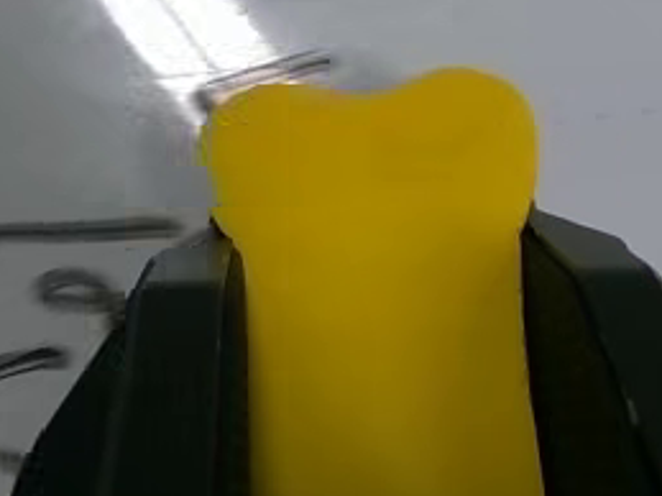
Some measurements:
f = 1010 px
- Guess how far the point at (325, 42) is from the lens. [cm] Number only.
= 12.9
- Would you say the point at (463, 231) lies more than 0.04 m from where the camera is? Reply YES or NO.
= YES
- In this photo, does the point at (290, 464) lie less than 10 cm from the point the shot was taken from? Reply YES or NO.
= YES
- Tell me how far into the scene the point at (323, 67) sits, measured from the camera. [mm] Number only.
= 129
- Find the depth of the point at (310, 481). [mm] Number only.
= 83
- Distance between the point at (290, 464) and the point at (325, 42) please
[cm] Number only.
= 6.4
